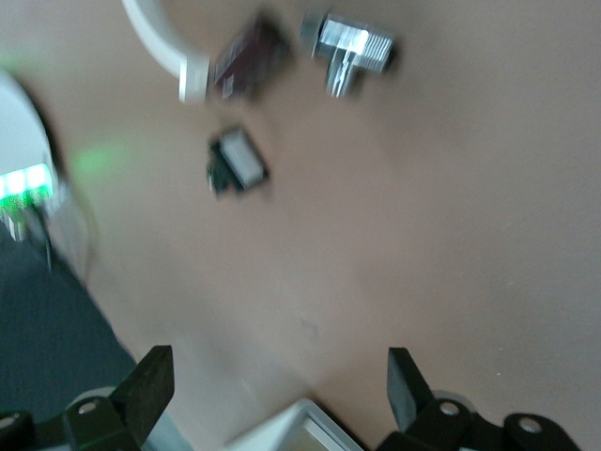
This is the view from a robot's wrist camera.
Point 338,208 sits 29.3cm from the camera.
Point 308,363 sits 40.8cm from the camera.
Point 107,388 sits 68.9cm from the camera.
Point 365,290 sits 31.6cm from the camera.
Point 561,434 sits 9.2cm from the camera.
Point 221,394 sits 56.6cm from the camera.
